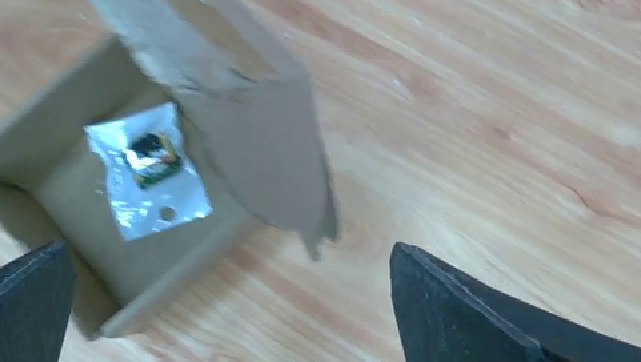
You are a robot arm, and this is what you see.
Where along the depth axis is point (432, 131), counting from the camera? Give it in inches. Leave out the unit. 13.0
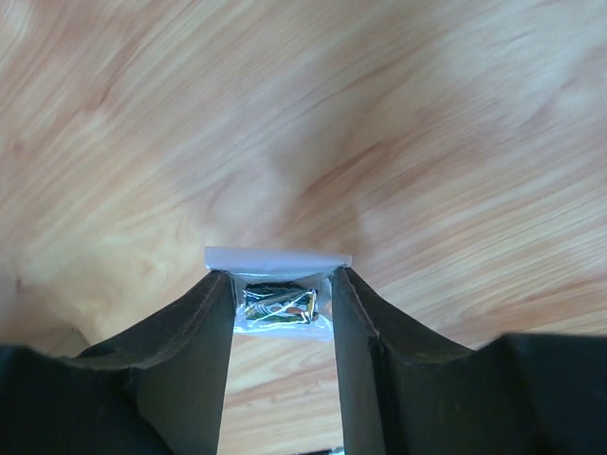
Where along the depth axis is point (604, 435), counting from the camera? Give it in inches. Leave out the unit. 1.2
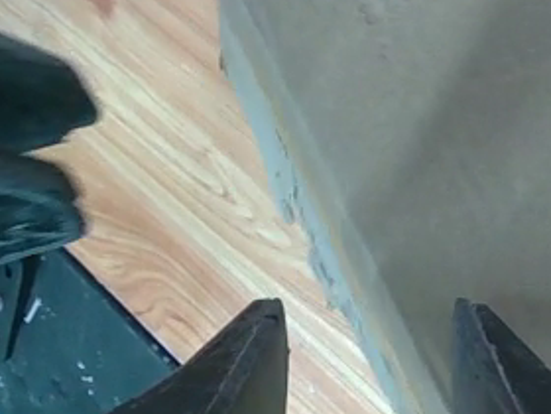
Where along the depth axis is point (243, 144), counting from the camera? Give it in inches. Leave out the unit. 12.2
